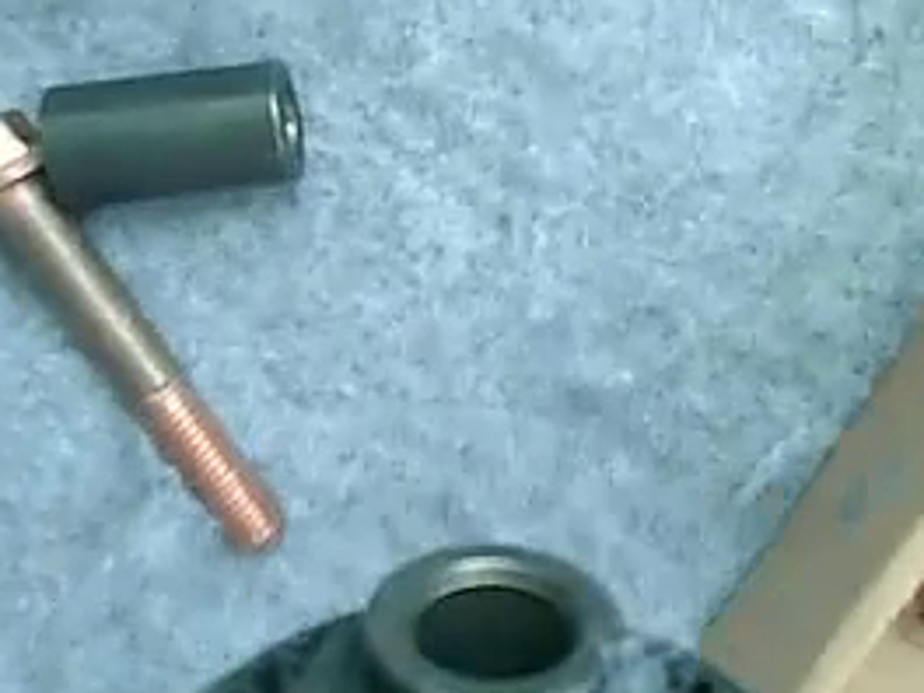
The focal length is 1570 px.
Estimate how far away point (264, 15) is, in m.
0.233
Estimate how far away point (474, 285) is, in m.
0.243
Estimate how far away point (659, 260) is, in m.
0.243
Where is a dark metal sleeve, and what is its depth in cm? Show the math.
Location: (225, 127)
Opposite edges: (42, 152), (303, 119)
Apparent size = √((303 - 42)² + (152 - 119)²) = 263 px
Real size ≈ 3.6 cm
Depth = focal length × real size / apparent size = 1570 × 3.6 / 263 = 21.5 cm
